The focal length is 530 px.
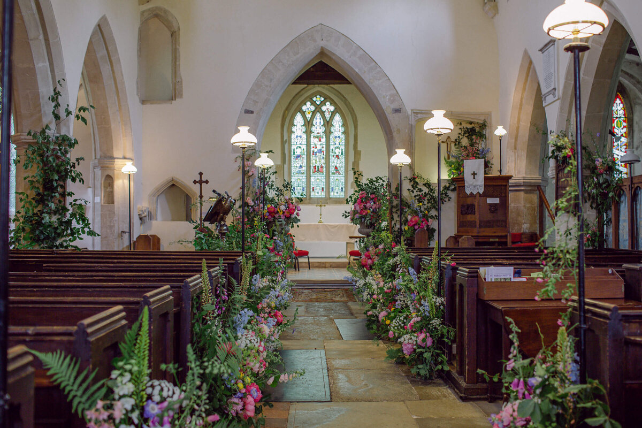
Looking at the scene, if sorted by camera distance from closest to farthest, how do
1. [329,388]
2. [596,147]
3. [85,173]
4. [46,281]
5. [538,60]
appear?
[46,281] < [329,388] < [596,147] < [538,60] < [85,173]

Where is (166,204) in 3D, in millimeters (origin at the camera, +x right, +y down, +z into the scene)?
(-2761, -176, 9398)

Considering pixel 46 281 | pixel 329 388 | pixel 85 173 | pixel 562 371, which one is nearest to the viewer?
pixel 562 371

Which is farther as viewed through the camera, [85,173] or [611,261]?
[85,173]

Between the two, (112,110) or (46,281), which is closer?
(46,281)

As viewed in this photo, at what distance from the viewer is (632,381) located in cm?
165

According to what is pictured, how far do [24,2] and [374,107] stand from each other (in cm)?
552

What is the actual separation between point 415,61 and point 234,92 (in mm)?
3063

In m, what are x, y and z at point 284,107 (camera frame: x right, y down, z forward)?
(-0.90, -2.62, 12.92)

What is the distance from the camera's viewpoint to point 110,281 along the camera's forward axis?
106 inches

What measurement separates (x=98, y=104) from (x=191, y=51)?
1.80m

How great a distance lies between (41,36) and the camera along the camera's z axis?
5453 mm

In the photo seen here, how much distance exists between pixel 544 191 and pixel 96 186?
786cm

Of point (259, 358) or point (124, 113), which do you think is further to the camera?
point (124, 113)

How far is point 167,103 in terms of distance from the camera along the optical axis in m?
8.84

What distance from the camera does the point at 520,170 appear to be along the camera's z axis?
8.26 metres

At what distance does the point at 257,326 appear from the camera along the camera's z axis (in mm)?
3016

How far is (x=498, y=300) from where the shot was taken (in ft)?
9.68

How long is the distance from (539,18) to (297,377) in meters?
5.85

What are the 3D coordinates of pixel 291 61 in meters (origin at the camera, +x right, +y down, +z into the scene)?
(-0.48, -2.52, 8.72)

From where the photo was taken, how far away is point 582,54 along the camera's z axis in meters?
5.80

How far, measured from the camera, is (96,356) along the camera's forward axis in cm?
144

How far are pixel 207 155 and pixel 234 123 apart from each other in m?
0.68
